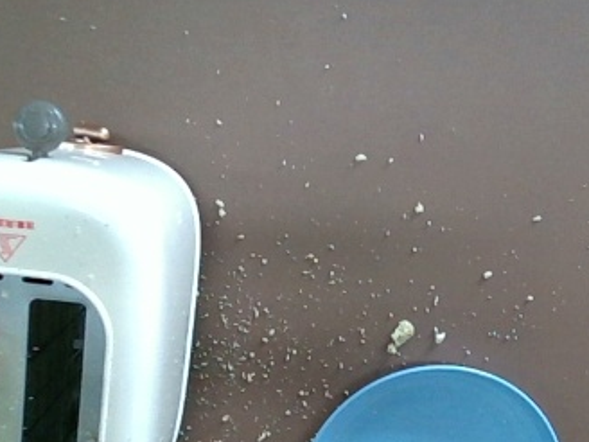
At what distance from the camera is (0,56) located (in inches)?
18.29

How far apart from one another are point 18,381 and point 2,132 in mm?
202

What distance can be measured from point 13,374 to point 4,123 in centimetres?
20.2

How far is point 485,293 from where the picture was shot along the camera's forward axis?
493mm

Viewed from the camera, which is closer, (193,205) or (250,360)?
(193,205)

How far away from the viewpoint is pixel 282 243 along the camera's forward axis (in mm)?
485

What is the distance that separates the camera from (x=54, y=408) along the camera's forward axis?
375 mm

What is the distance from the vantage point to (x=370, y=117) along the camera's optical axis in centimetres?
47.6

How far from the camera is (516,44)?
0.47 meters

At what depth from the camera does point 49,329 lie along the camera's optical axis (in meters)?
0.35

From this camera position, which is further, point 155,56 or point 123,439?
point 155,56

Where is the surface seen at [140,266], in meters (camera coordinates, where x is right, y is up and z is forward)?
(-0.070, -0.021, 0.325)

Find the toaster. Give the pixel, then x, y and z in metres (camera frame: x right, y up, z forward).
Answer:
[114,250], at (-0.080, -0.014, 0.319)

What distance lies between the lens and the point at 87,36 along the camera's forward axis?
0.47m

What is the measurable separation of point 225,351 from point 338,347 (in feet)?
0.26

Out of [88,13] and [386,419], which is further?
[386,419]

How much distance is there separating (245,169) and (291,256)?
0.07m

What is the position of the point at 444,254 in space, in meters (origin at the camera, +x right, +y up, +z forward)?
(0.107, -0.024, 0.489)
